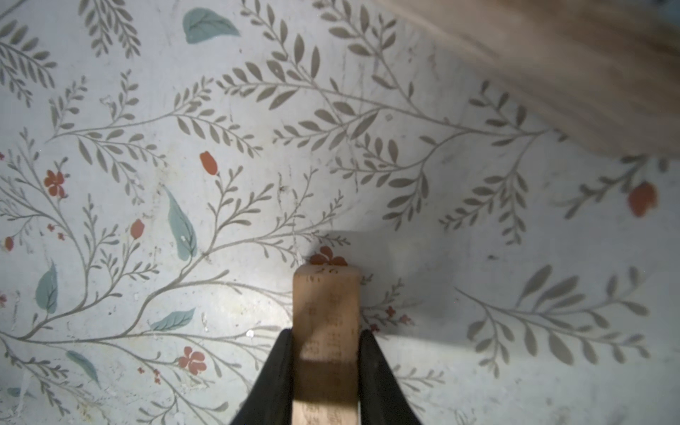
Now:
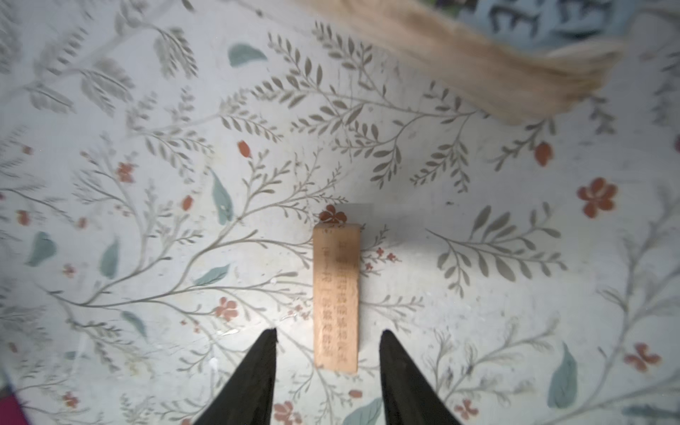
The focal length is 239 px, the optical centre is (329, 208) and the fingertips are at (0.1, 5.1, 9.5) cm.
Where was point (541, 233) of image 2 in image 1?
[620, 307]
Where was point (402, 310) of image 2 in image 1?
[414, 384]
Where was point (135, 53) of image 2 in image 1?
[53, 17]
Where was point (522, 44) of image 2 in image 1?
out of view
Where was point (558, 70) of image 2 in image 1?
out of view
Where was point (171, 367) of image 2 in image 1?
[130, 417]
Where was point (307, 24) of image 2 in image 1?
out of view
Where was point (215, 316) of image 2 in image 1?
[178, 367]
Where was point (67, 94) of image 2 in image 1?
out of view
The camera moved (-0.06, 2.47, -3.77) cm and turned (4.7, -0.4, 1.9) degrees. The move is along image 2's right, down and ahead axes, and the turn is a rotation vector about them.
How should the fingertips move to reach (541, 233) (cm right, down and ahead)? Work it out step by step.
Match in image 1: (620, 307)
Lens distortion: small
With the camera's turn undone = (620, 307) rotated by (-4.7, 0.4, -1.9) degrees = (639, 321)
Parallax in x = 639 - 541 = 98 px
Pixels from centre = 639 - 329 = 310 px
Depth = (focal length · move right - pixels from centre · move ahead) / parallax = (239 · (-0.06) - 310 · (-3.77)) / 98 = (-14.34 - (-1168.7)) / 98 = 1154.36 / 98 = 11.8 cm
Right of the camera ≈ 10.6 cm
Down from the camera ≈ 1.1 cm
From the fingertips = (right, down, depth) - fingertips = (10.6, 1.1, 11.8) - (0.1, 5.1, 9.5) = (10.5, -4.0, 2.3) cm
Between the fingers? no
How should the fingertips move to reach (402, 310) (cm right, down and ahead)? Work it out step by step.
Match in image 1: (414, 384)
Lens distortion: small
With the camera's turn undone = (414, 384) rotated by (-4.7, 0.4, -1.9) degrees = (428, 414)
Parallax in y = 414 - 310 = 104 px
Pixels from centre = 414 - 208 = 206 px
Depth = (focal length · move down - pixels from centre · move ahead) / parallax = (239 · 2.47 - 206 · (-3.77)) / 104 = (590.33 - (-776.62)) / 104 = 1366.95 / 104 = 13.1 cm
Right of the camera ≈ 4.0 cm
Down from the camera ≈ 5.3 cm
From the fingertips = (right, down, depth) - fingertips = (4.0, 5.3, 13.1) - (0.1, 5.1, 9.5) = (3.9, 0.2, 3.6) cm
Between the fingers? no
